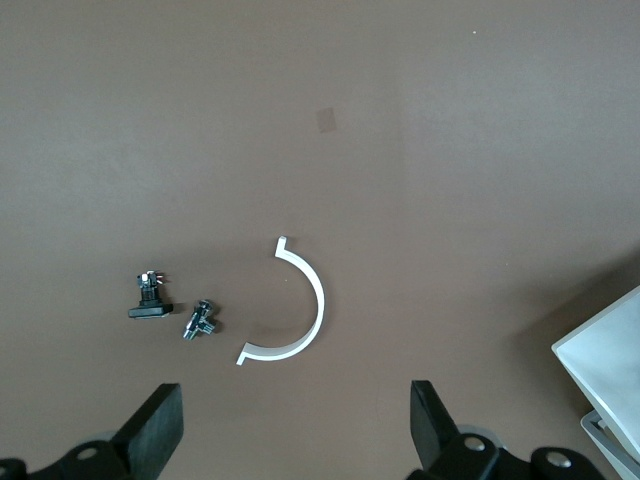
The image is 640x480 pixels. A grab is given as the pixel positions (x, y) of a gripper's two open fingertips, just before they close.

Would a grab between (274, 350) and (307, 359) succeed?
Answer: No

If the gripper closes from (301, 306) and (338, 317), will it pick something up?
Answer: Yes

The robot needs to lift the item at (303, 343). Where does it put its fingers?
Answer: [[307, 318], [327, 324]]

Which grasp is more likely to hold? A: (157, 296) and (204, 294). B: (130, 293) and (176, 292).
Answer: B

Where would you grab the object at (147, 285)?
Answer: [[132, 293], [173, 292]]

